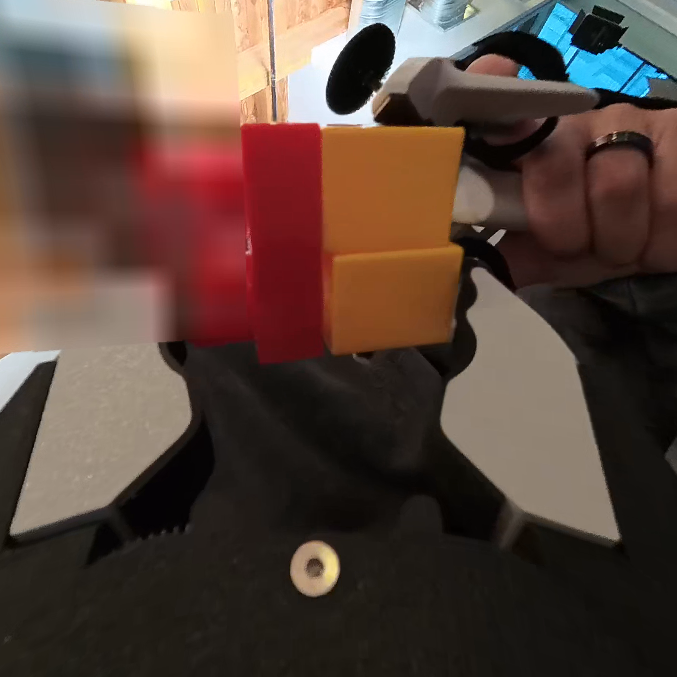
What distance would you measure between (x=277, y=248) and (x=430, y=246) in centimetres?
4.4

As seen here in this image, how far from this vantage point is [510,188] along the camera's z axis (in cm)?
16.5

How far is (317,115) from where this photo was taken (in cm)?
338.0

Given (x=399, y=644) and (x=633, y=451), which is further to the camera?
(x=633, y=451)

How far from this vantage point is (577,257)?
0.173 meters

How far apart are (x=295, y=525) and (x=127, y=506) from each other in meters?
0.294

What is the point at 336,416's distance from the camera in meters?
0.364

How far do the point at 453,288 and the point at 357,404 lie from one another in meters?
0.255

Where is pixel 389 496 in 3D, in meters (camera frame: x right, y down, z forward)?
(0.040, 0.127, 0.352)

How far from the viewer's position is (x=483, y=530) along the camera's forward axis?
7.2 centimetres

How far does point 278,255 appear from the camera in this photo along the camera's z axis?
0.109 metres

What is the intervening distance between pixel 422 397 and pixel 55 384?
330mm

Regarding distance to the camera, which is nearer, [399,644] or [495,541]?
[399,644]

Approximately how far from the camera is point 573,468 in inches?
2.76

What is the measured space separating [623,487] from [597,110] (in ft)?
0.562

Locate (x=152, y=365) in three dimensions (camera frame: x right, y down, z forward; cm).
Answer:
(-4.0, 0.5, 8.3)

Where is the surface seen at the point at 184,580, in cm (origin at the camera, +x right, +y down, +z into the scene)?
(-1.9, 2.8, 5.1)

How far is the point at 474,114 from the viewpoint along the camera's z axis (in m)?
0.129

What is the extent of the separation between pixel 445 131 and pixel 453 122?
0.040 m

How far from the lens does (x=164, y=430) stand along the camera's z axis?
71mm

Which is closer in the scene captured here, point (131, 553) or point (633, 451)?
point (131, 553)
